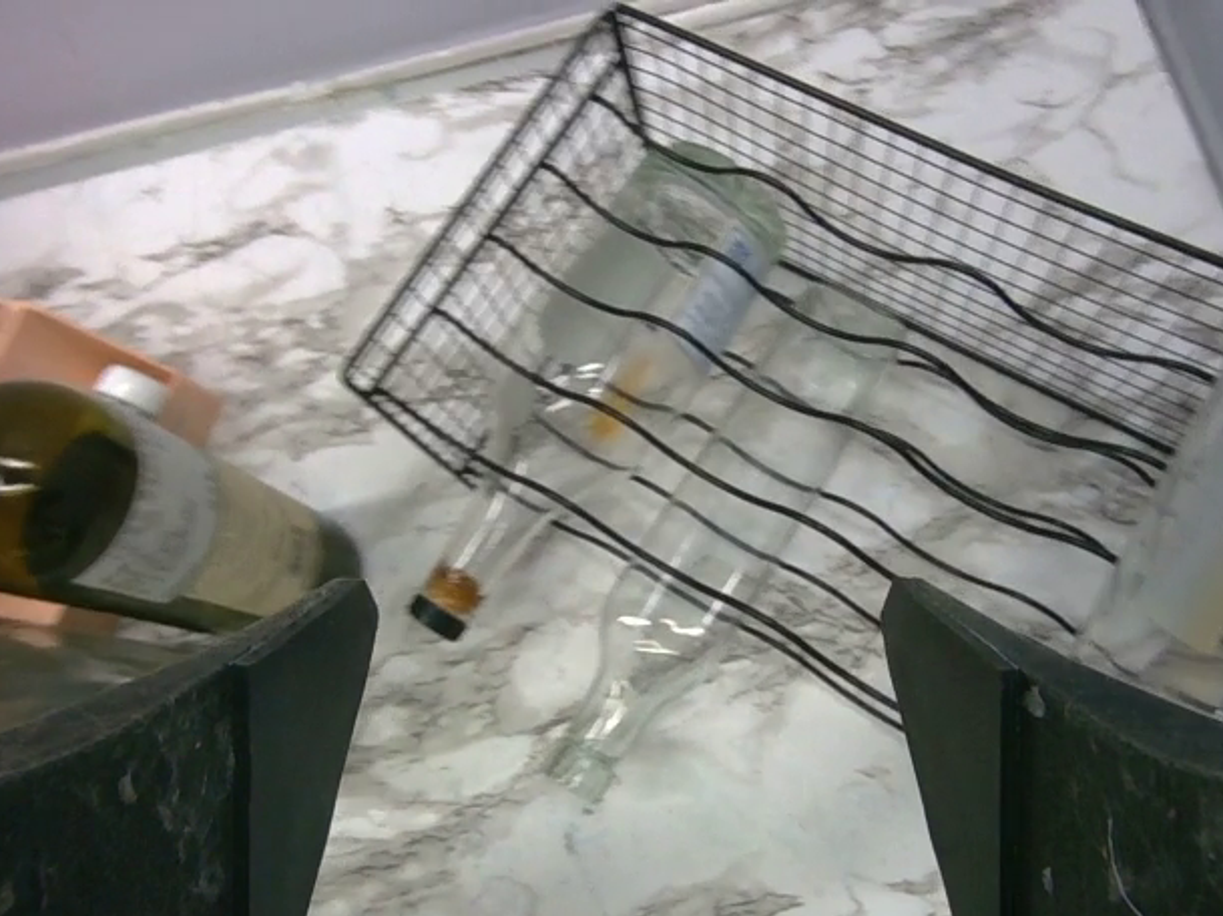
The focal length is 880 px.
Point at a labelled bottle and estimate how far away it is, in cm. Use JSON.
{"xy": [79, 513], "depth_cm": 28.6}
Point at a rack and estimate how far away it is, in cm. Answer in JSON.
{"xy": [1037, 290], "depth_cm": 46.2}
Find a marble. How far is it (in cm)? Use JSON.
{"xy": [227, 252], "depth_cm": 54.1}
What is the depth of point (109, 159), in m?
0.58
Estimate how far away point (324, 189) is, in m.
0.55
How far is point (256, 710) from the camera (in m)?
0.10
